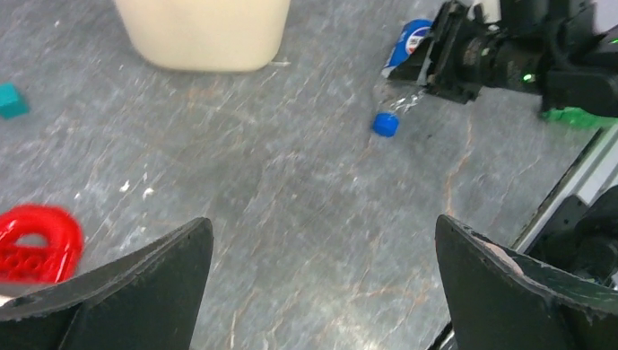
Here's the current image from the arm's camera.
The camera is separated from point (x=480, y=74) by 400 mm.
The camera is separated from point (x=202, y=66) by 478 mm.
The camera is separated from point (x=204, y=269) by 141 mm.
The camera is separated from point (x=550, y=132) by 562 mm.
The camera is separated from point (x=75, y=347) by 70 mm.
